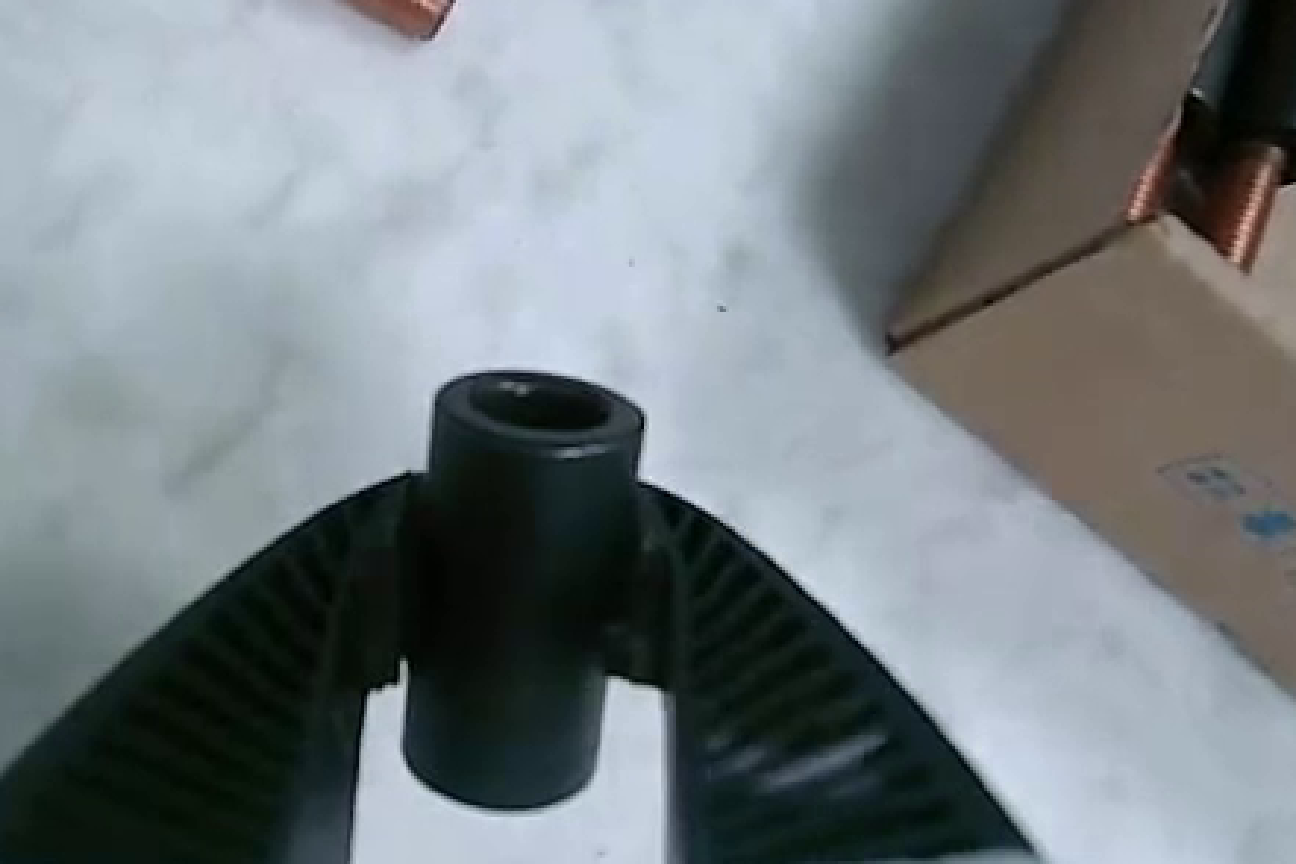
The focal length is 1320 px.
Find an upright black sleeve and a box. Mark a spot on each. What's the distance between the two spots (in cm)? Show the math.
Upright black sleeve: at (521, 459), depth: about 11.1 cm
Box: at (1124, 371), depth: about 15.7 cm
Offset in the image plane: about 7.0 cm
Depth offset = 15.7 - 11.1 = 4.6 cm
Straight-line distance = sqrt(offset in the image plane^2 + depth offset^2) = sqrt(7.0^2 + 4.6^2) = 8.4 cm
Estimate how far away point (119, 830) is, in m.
0.08
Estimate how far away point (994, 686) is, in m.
0.17
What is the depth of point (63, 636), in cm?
14.1
